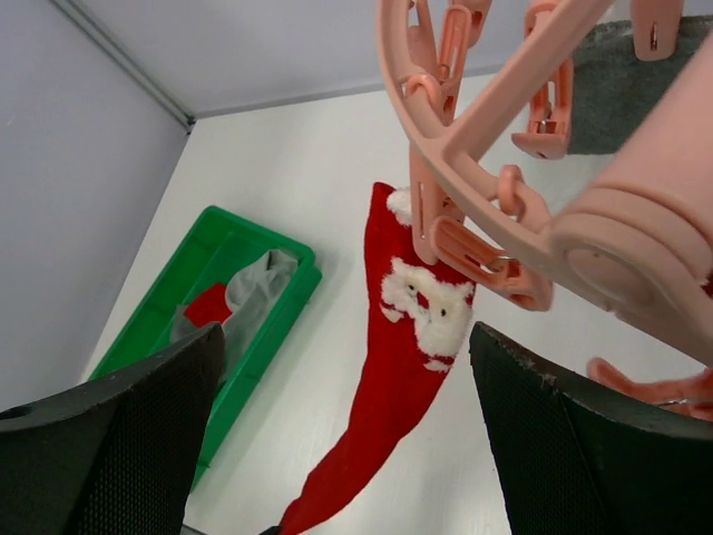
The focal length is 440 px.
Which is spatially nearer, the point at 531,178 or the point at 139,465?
the point at 139,465

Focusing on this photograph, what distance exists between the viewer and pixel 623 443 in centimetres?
6.6

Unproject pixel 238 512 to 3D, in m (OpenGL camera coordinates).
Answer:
(-0.144, -0.294, -0.529)

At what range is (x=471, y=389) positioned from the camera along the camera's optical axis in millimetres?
479

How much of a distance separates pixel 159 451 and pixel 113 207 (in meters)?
0.896

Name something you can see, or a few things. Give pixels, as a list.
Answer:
- clip [479,251]

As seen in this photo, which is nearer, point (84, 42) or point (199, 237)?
point (199, 237)

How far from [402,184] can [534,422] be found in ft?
1.861

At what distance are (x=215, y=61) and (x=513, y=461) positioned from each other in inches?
35.25

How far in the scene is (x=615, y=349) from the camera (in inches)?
17.23

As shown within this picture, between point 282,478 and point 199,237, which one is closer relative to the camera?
point 282,478

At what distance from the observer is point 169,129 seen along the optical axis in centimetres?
97.1

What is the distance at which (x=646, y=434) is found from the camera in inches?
2.42

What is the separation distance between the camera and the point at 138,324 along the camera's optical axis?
669 mm

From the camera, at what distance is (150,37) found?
0.801 m

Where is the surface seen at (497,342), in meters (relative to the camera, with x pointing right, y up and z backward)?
(0.040, -0.021, -0.125)

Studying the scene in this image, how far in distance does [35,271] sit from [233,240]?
0.351 metres

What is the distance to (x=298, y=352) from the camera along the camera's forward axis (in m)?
0.591
